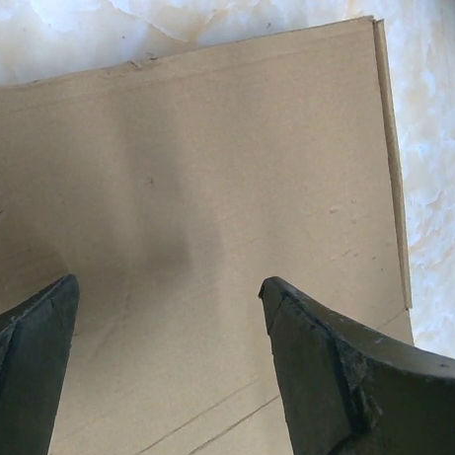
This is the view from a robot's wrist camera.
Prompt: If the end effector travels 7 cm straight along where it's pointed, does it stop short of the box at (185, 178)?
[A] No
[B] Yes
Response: A

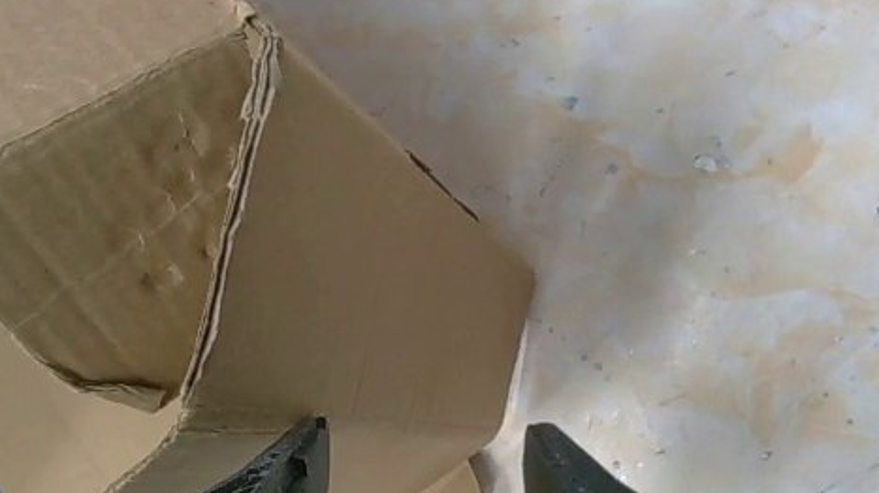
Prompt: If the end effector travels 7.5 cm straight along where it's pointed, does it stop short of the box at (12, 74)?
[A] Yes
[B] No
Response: B

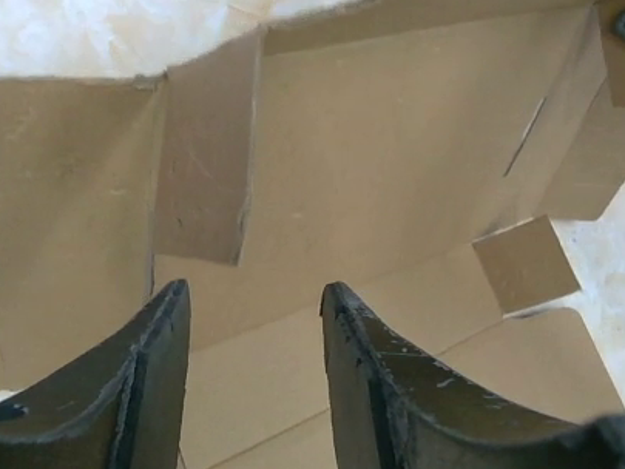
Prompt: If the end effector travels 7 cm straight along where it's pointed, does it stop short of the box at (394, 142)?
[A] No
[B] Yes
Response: B

